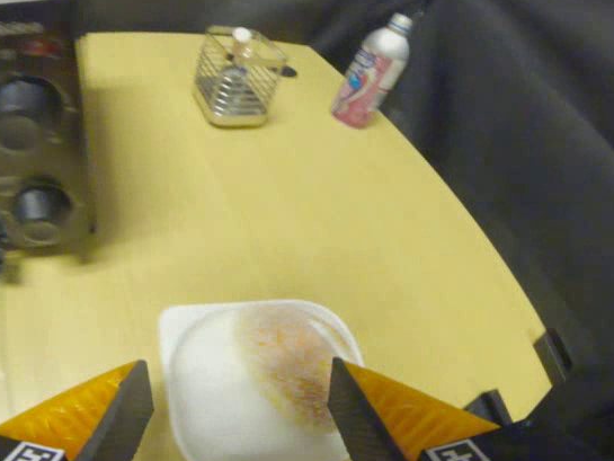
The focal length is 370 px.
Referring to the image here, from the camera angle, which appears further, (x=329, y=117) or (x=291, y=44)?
(x=291, y=44)

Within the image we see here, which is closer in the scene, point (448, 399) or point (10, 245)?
point (10, 245)

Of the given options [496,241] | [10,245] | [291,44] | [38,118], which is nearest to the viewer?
[38,118]

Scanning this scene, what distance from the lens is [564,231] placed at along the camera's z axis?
687 mm

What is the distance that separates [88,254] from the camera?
242 millimetres

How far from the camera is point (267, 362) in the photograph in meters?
0.238

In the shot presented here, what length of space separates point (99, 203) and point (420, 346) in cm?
31.5

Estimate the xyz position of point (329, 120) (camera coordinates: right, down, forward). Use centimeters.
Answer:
(3.5, -17.8, 50.0)

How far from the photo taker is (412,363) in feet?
0.961

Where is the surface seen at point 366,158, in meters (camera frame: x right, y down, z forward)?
(0.079, -0.106, 0.465)

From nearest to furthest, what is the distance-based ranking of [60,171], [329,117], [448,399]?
[60,171], [448,399], [329,117]

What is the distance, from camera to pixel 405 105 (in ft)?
3.000

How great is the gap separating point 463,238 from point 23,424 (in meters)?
0.460

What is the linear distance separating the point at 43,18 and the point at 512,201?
2.961 feet

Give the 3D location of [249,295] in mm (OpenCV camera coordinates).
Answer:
(-43, 58, 277)

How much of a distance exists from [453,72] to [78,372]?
0.951 meters

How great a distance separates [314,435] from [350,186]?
0.296 m

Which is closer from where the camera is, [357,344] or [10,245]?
[10,245]

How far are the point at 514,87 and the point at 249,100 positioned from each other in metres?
0.644

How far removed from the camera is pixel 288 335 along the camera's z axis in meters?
0.257

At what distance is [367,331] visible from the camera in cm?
29.6

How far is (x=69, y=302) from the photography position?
213 millimetres

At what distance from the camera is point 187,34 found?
0.563 metres
